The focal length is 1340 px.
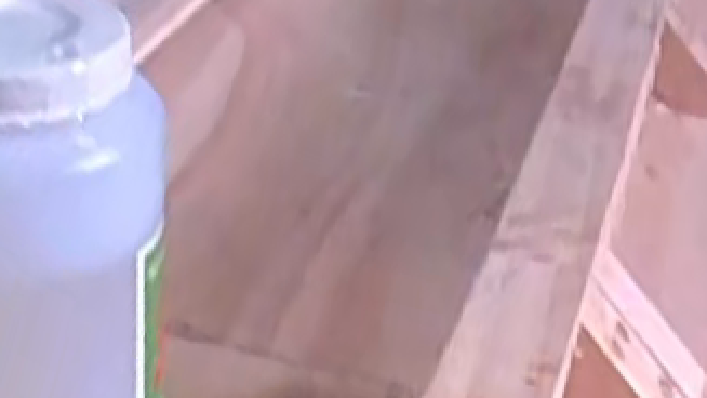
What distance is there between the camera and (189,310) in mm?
629

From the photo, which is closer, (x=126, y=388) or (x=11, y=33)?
(x=11, y=33)

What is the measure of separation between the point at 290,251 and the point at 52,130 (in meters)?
0.30

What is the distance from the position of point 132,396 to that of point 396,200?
30.9 centimetres

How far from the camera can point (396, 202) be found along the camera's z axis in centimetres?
71.8

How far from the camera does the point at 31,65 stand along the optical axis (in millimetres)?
376

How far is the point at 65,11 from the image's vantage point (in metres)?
0.41

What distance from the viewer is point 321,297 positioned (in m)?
0.64

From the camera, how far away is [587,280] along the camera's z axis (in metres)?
0.56

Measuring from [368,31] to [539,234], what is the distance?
37.2 centimetres

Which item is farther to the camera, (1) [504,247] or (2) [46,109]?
(1) [504,247]

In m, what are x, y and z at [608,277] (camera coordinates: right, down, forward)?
(0.111, 0.034, 0.580)

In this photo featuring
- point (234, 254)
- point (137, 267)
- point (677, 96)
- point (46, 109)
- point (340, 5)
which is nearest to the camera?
point (46, 109)

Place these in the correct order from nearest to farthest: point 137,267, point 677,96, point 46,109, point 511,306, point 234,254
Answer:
point 46,109 < point 137,267 < point 511,306 < point 234,254 < point 677,96

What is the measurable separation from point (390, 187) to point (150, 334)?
314 millimetres

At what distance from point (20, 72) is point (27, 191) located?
0.116ft

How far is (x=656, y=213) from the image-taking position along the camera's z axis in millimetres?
730

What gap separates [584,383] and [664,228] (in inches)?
7.35

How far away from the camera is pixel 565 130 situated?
2.122 ft

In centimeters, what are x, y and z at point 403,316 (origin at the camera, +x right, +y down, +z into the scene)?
(2.4, 5.6, 63.9)

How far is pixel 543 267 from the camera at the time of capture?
0.55m

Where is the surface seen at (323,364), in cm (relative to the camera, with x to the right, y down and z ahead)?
(-1.3, 7.4, 59.5)

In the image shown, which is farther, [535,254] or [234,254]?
[234,254]
